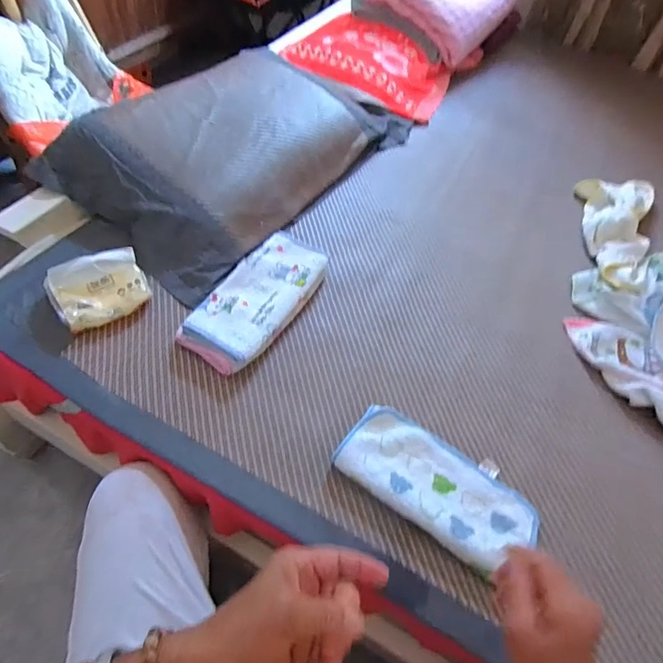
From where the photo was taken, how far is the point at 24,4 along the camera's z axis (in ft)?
3.749

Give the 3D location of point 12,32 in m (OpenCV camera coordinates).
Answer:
(-0.805, -0.755, 1.101)

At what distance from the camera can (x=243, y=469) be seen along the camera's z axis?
0.576 metres

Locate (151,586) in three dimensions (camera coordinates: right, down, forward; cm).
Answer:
(-19.9, 28.1, 49.8)

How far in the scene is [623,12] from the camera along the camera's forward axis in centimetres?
144.3

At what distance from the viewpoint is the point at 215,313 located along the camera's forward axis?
654 millimetres

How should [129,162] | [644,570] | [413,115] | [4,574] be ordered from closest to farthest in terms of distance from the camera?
1. [644,570]
2. [129,162]
3. [4,574]
4. [413,115]

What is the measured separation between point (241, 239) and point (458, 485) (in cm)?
50.6

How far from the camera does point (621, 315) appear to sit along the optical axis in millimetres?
793

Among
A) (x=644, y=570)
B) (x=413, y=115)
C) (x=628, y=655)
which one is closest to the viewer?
(x=628, y=655)

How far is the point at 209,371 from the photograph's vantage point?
647 mm

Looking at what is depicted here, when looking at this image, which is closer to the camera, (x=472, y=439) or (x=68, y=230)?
(x=472, y=439)

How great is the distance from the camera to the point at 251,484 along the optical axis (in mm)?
572

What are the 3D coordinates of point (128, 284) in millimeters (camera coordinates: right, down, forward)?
(-304, -70, 663)

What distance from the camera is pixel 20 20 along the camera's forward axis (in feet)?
3.746

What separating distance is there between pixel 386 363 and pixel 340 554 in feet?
1.286

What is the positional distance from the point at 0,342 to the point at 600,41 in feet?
6.368

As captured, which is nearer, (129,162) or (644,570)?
(644,570)

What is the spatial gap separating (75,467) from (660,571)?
996mm

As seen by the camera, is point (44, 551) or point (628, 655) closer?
point (628, 655)

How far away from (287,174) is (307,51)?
0.551m

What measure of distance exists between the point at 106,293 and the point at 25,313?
0.121 meters

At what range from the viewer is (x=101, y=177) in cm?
74.1
